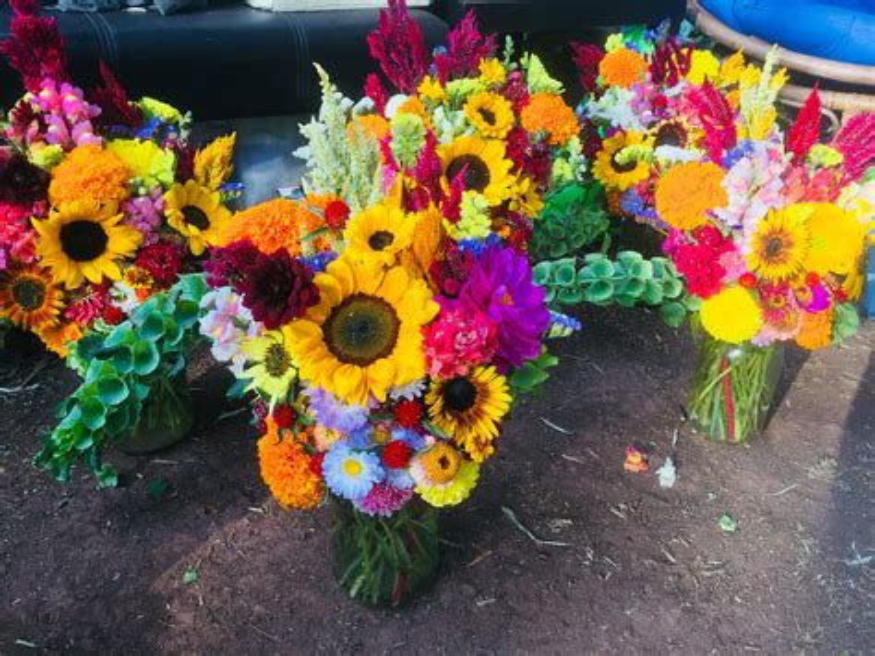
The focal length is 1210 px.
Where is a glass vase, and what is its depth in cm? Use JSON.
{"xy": [733, 388], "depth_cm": 148.0}
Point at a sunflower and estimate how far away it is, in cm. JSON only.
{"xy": [364, 331], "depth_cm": 100.0}
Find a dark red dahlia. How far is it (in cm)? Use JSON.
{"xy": [277, 289], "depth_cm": 92.7}
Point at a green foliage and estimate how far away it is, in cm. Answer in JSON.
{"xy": [122, 379], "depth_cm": 128.5}
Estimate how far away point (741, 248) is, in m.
1.30
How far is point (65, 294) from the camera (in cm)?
135.4
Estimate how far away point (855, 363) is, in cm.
172.7
